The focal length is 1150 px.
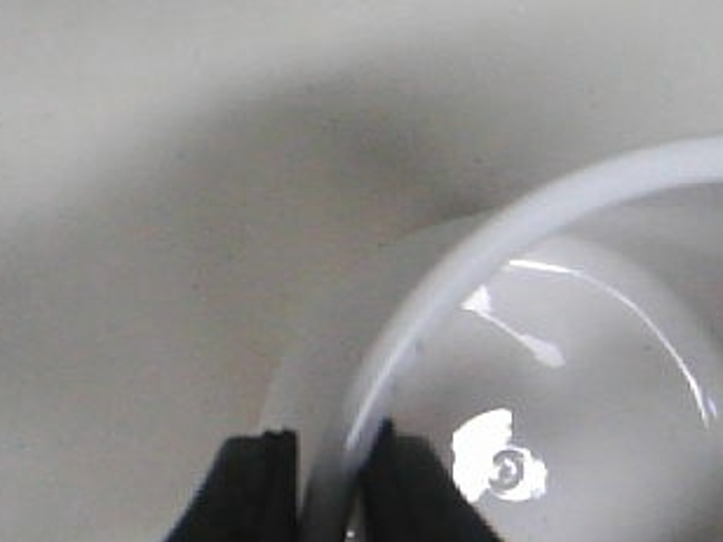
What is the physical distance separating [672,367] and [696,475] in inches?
0.70

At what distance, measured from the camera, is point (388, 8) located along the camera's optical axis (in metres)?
0.232

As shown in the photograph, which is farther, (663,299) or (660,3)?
(660,3)

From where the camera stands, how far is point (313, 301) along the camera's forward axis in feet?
0.727

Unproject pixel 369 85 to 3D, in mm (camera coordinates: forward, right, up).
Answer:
(229, 2, 37)

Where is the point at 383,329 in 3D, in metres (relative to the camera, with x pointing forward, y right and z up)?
(0.111, 0.002, -0.006)

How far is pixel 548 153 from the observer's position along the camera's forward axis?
0.780ft

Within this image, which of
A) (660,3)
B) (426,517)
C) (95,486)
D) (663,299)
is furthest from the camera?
(660,3)

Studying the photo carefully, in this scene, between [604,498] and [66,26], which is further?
[66,26]

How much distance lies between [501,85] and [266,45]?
4.9 centimetres

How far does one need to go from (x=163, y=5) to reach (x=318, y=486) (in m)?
0.135

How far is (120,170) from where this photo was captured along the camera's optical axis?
0.214 metres

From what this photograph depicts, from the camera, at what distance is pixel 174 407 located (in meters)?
0.213

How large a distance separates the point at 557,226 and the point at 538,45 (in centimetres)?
13.3

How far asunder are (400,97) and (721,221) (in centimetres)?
9.1

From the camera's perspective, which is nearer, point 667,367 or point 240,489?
point 240,489

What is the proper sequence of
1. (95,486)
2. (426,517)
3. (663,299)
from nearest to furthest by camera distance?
(426,517) → (663,299) → (95,486)

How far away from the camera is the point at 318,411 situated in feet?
0.369

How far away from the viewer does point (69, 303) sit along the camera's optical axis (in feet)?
0.686

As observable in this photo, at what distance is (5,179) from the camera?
208 millimetres

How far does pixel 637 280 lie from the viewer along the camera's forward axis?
7.35 inches

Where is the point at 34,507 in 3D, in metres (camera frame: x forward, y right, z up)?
(0.204, -0.058, -0.042)

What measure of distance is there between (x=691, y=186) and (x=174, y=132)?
4.74 inches
